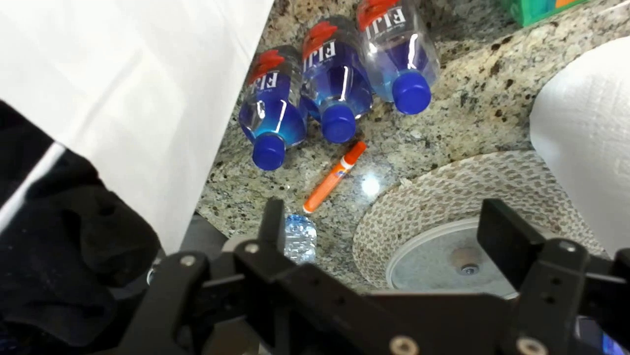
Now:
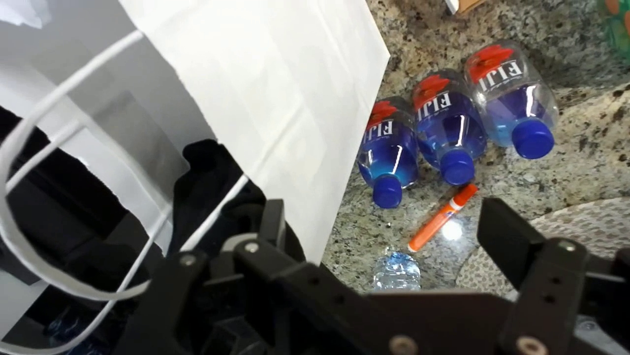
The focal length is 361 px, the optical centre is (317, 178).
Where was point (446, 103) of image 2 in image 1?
[330, 53]
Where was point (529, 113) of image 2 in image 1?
[411, 65]
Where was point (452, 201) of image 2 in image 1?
[342, 160]
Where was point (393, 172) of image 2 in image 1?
[276, 130]
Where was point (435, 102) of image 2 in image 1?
[321, 52]
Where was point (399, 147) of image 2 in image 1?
[283, 101]
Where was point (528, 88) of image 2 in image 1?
[411, 39]
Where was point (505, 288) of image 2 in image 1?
[398, 242]
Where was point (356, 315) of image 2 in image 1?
on the gripper
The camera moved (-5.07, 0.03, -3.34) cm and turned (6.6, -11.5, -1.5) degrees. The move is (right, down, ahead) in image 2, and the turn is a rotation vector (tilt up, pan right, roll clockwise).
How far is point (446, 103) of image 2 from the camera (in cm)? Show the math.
In image 1: (330, 53)
Lens distortion: small
Without the rotation = (330, 53) rotated by (-6.6, 11.5, 1.5) degrees = (405, 97)
Parallax in x = 405 - 446 = -41 px
Pixels from centre = 405 - 317 = 88 px
Depth = (focal length · move right - pixels from centre · move ahead) / parallax = (361 · (-5.07) - 88 · (-3.34)) / (-41) = (-1830.27 - (-293.92)) / (-41) = -1536.35 / (-41) = 37.5 cm
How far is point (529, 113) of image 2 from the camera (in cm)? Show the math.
In image 1: (411, 65)
Lens distortion: small
Without the rotation = (411, 65) rotated by (-6.6, 11.5, 1.5) degrees = (492, 106)
Parallax in x = 492 - 529 = -37 px
Pixels from centre = 492 - 317 = 175 px
Depth = (focal length · move right - pixels from centre · move ahead) / parallax = (361 · (-5.07) - 175 · (-3.34)) / (-37) = (-1830.27 - (-584.5)) / (-37) = -1245.77 / (-37) = 33.7 cm
